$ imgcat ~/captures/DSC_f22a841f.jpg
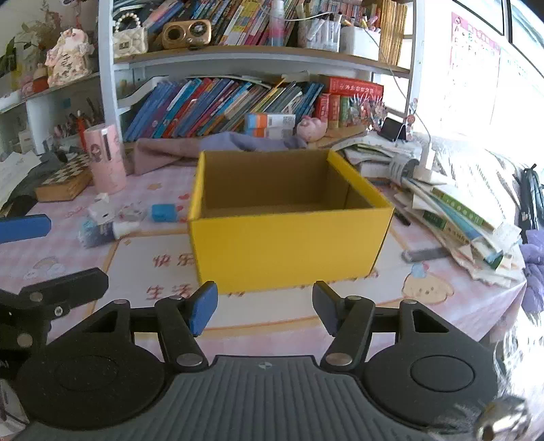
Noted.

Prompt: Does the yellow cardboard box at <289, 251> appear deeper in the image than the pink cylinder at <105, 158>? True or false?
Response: false

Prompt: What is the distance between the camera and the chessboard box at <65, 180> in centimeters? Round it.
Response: It's 50 cm away.

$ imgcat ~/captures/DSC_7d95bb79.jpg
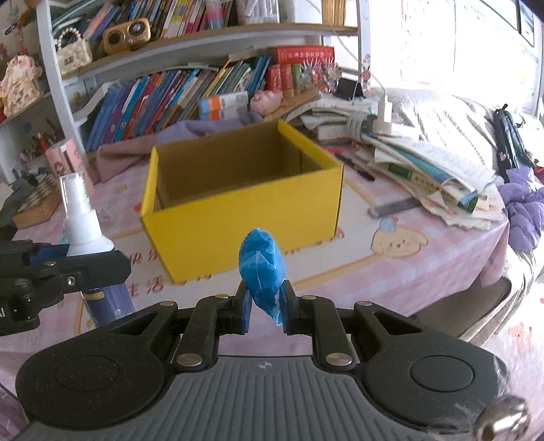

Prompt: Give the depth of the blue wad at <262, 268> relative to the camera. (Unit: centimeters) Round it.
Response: Its depth is about 12 cm.

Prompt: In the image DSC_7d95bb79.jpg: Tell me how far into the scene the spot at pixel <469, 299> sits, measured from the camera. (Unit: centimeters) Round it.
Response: It's about 61 cm away.

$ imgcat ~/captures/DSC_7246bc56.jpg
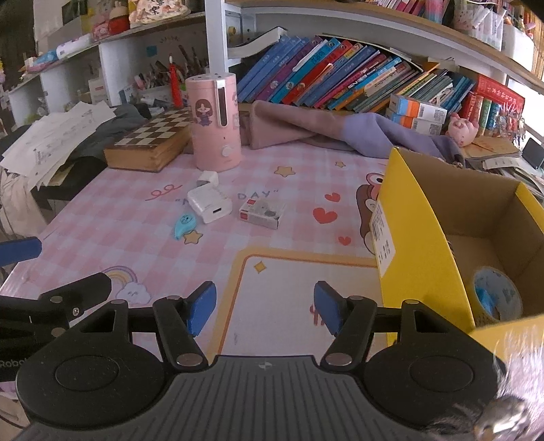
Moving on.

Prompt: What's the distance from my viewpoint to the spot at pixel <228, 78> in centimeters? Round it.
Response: Roughly 34 cm from the viewpoint.

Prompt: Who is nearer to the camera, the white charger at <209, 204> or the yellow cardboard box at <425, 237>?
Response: The yellow cardboard box, I think.

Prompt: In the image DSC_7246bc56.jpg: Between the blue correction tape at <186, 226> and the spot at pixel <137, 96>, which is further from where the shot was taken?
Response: My answer is the spot at pixel <137, 96>.

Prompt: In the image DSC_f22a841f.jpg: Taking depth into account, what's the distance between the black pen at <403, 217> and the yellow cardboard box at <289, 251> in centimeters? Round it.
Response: About 32 cm, straight-line.

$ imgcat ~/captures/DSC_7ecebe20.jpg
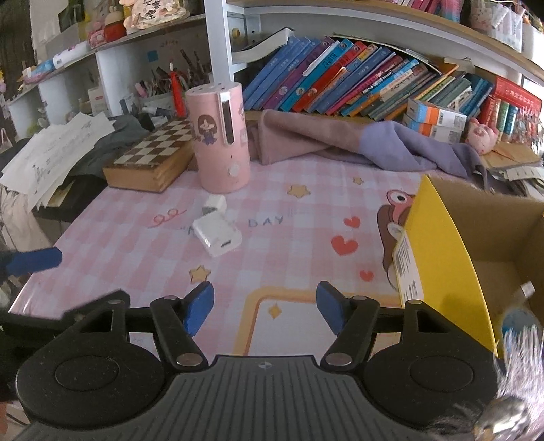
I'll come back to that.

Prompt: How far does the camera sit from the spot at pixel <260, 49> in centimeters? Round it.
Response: Approximately 45 cm.

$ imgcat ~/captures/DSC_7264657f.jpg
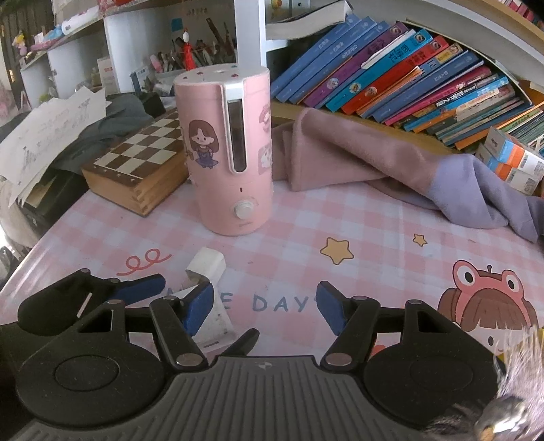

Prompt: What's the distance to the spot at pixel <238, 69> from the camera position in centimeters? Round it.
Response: Roughly 18 cm.

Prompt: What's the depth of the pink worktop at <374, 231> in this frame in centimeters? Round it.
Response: I'd say 28 cm.

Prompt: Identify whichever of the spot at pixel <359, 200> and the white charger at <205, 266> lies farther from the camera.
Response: The spot at pixel <359, 200> is further.

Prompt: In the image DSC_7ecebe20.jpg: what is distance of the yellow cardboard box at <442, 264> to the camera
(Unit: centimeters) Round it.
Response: It's roughly 17 cm from the lens.

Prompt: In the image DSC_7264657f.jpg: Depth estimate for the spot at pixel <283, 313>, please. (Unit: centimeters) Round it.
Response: It's roughly 21 cm from the lens.

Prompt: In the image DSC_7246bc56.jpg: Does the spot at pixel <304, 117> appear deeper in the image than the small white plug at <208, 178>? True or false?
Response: true

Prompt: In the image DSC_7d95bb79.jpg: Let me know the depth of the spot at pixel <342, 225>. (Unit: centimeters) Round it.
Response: Estimated at 39 cm.

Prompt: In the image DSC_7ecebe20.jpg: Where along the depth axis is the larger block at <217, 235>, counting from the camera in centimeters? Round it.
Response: Roughly 30 cm.

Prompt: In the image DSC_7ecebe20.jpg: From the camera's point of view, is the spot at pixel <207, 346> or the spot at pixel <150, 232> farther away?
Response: Looks like the spot at pixel <150, 232>.

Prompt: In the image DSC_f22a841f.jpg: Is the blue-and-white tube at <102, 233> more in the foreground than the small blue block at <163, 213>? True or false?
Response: true

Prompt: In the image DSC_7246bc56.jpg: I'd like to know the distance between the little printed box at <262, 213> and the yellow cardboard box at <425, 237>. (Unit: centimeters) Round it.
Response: Close to 20 cm.

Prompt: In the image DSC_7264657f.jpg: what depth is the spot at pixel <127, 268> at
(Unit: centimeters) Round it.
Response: Maybe 25 cm.

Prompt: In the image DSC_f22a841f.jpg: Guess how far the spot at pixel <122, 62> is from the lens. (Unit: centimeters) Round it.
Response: Maybe 56 cm.

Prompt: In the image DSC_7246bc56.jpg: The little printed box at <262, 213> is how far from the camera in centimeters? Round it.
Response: 33 cm.

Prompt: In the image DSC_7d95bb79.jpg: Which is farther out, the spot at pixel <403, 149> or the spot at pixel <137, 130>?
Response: The spot at pixel <137, 130>, it's more distant.

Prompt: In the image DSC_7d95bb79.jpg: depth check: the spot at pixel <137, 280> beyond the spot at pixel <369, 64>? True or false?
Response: false

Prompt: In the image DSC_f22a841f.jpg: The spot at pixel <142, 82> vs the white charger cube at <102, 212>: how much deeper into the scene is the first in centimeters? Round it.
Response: Just about 36 cm.

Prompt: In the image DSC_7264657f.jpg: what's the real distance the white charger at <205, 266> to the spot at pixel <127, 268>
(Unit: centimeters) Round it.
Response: 10 cm

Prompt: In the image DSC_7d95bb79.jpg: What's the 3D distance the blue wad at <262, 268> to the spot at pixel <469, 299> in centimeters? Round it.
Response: 87 cm

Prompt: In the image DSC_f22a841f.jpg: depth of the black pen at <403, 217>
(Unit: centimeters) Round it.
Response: Roughly 47 cm from the viewpoint.

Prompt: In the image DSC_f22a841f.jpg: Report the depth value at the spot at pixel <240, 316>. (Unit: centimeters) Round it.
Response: Estimated at 29 cm.

